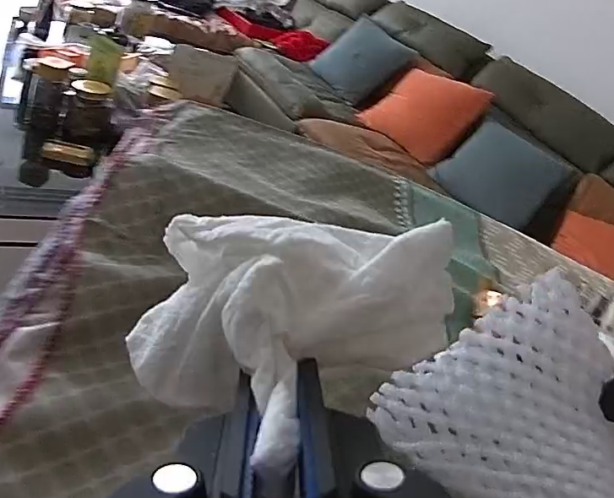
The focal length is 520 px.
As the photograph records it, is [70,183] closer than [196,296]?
No

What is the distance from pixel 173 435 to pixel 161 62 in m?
1.108

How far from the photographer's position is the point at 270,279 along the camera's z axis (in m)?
0.118

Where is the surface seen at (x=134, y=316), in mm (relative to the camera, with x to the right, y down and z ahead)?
(-74, 29, 213)

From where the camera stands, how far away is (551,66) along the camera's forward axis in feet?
6.501

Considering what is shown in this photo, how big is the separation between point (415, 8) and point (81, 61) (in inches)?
81.22

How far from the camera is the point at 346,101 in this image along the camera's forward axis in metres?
2.213

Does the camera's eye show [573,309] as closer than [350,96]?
Yes

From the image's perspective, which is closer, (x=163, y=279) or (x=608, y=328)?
(x=163, y=279)

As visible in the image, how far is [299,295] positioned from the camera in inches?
4.71

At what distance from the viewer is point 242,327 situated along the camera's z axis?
114 millimetres

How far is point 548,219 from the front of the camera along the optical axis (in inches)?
64.99

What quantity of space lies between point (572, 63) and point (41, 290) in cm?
224.8

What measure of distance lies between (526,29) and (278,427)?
245.6cm

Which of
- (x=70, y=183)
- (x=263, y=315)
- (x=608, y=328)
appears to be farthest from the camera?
(x=70, y=183)

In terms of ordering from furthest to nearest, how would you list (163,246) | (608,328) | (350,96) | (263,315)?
(350,96) > (608,328) > (163,246) > (263,315)

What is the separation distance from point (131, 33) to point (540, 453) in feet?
6.057

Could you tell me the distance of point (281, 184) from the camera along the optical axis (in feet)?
1.294

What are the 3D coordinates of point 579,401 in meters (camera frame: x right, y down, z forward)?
(0.099, 0.055, 0.164)

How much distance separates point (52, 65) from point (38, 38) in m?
0.552

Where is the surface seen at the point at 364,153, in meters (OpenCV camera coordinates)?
(0.190, -0.315, 1.692)

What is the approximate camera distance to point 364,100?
2.229 m

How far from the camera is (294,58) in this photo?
2.446 meters
